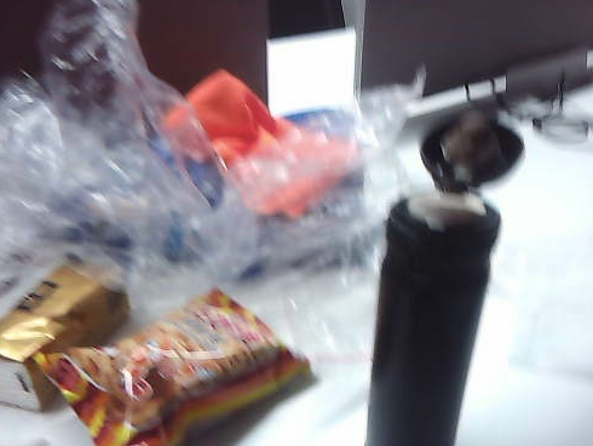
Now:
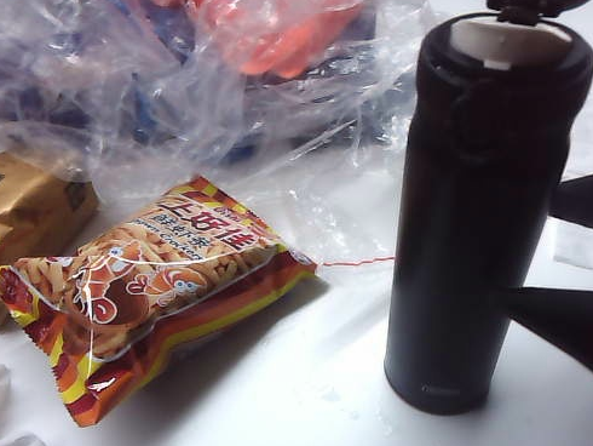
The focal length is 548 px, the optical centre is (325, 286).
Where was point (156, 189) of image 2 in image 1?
[181, 298]
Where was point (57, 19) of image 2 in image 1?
[122, 171]
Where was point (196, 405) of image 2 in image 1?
out of view
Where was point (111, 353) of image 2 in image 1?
[145, 424]
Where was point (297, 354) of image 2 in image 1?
[292, 435]
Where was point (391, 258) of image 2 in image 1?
[370, 359]
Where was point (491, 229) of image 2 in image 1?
[436, 327]
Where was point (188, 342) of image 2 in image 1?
[203, 420]
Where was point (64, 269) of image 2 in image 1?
[111, 357]
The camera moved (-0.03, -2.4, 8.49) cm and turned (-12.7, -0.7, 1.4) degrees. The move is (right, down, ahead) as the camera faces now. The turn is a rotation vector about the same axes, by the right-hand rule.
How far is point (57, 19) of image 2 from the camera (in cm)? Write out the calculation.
Match in image 1: (122, 171)
Lens distortion: small
Without the rotation = (122, 171) rotated by (12.7, 0.7, -1.4) degrees = (110, 42)
Disparity in x = 110 - 57 = 53 px
Pixels from centre = 110 - 325 = -215 px
Depth = (focal length * move right - pixels from centre * move ahead) / disparity = (548 * (-0.03) - (-215) * 8.49) / 53 = (-16.44 - (-1825.35)) / 53 = 1808.91 / 53 = 34.1 cm
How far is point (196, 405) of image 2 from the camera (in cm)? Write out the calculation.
Match in image 1: out of view, so can't triangulate
Depth by eye ~ 32.7 cm
